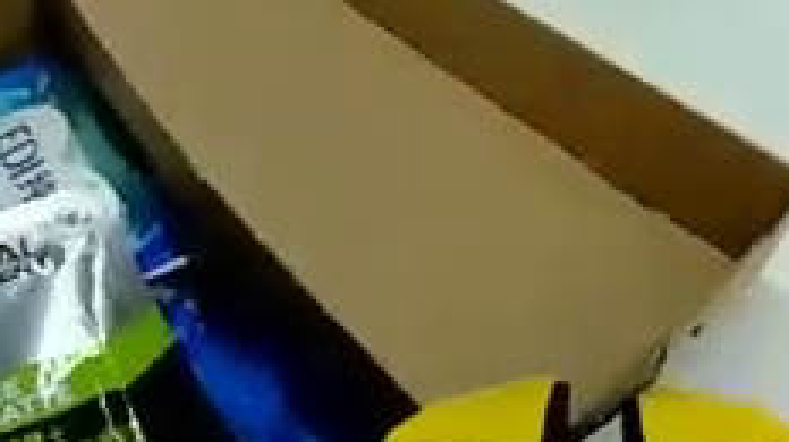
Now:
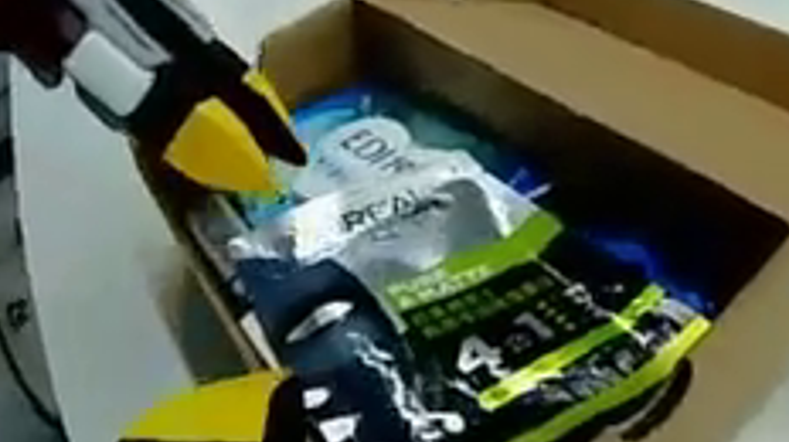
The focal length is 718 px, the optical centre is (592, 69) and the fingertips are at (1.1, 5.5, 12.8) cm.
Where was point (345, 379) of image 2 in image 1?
out of view
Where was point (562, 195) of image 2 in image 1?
[199, 275]
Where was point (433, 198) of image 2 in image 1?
[42, 255]
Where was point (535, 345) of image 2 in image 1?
out of view
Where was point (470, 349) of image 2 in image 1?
out of view
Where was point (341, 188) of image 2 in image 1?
out of view
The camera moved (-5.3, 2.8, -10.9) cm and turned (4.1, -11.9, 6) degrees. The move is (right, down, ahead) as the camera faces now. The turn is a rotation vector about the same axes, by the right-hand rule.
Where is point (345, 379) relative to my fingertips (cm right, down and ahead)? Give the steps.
Same point in image 1: out of view, so can't triangulate
Depth ~ 20.0 cm
Right of the camera ~ -7.7 cm
Down from the camera ~ 9.7 cm
From the fingertips = (right, down, depth) - fingertips = (-7.7, 9.7, 20.0) - (1.1, 5.5, 12.8) = (-8.8, 4.2, 7.2) cm
Between the fingers? no
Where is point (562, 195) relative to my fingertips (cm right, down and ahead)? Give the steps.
Same point in image 1: (199, 275)
Lens distortion: too large to triangulate
Depth ~ 29.4 cm
Right of the camera = (x - centre x) * depth / focal length = (562 - 592) * 29.4 / 718 = -1.2 cm
Down from the camera = (y - centre y) * depth / focal length = (195 - 69) * 29.4 / 718 = 5.2 cm
From the fingertips = (right, down, depth) - fingertips = (-1.2, 5.2, 29.4) - (1.1, 5.5, 12.8) = (-2.3, -0.3, 16.6) cm
Between the fingers? no
